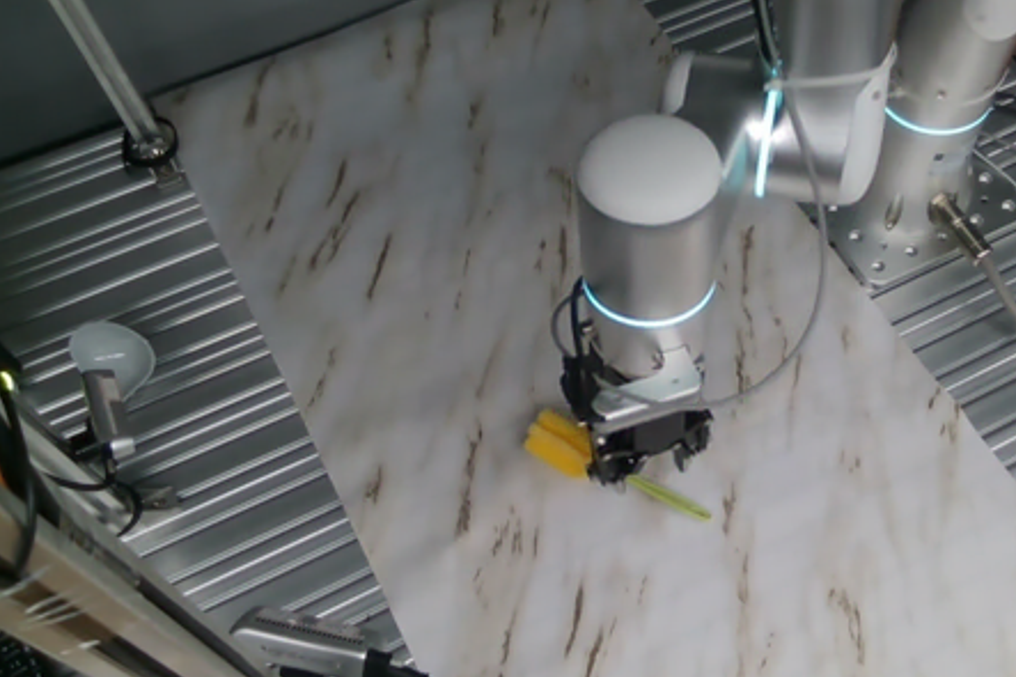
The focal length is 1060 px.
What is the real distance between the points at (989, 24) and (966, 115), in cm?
12.8
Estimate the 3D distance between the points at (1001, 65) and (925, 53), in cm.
7.7
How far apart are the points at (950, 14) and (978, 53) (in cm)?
5.2
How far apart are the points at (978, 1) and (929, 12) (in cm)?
6.1
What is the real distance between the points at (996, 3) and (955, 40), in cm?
6.1
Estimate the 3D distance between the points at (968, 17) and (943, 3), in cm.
2.7
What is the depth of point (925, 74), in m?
1.022
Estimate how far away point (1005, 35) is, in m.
0.975
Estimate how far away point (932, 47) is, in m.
0.994
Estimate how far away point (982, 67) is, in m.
1.004
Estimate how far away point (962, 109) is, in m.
1.052
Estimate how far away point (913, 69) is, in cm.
102.8
